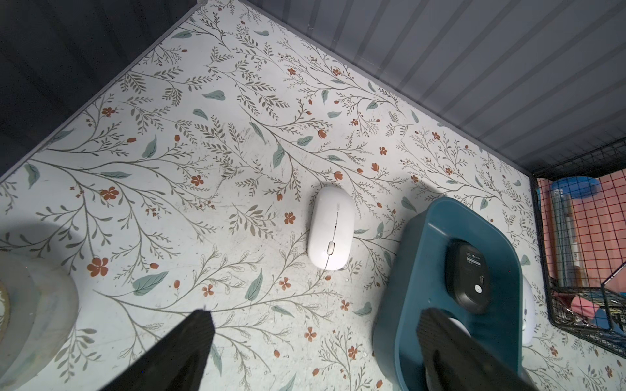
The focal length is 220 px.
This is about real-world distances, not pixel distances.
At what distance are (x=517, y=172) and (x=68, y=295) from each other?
75.9 centimetres

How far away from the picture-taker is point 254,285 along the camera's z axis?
10.32 inches

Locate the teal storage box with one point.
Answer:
(416,271)

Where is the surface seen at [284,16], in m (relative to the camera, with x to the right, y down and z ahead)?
(-0.058, -0.346, 0.455)

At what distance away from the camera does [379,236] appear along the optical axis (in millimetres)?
335

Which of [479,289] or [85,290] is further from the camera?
[479,289]

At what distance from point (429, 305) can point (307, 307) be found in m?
0.180

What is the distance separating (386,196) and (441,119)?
0.285 m

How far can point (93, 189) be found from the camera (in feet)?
0.809

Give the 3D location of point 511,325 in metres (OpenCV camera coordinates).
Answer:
(0.254, 0.156, 0.280)

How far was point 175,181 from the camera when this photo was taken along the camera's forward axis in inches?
10.83

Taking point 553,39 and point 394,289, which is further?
point 553,39

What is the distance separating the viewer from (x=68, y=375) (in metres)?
0.194

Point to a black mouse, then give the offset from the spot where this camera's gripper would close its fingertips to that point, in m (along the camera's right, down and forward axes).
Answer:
(469, 277), offset (0.225, 0.061, 0.221)

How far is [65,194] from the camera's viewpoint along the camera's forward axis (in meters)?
0.238

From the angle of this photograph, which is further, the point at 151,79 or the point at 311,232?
the point at 151,79

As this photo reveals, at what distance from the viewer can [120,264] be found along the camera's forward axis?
9.10 inches

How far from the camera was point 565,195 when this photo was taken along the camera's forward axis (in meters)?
0.434

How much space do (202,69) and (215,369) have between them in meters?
0.376
